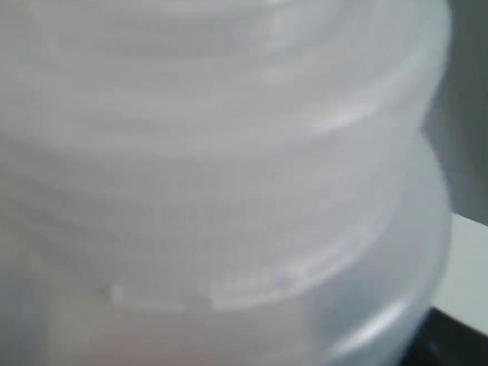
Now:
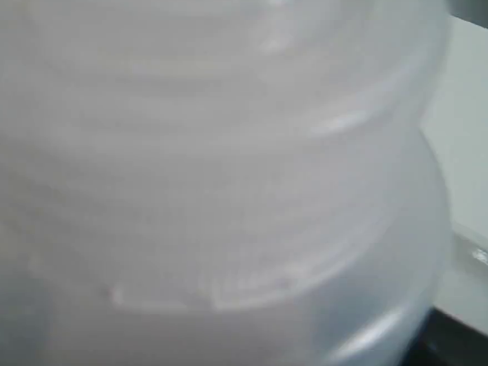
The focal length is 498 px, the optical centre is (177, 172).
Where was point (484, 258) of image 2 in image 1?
out of view
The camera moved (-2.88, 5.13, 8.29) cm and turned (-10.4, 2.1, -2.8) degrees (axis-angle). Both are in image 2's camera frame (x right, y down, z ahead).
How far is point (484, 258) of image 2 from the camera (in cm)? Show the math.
Same point in image 1: out of view, so can't triangulate
Depth ≈ 23.9 cm
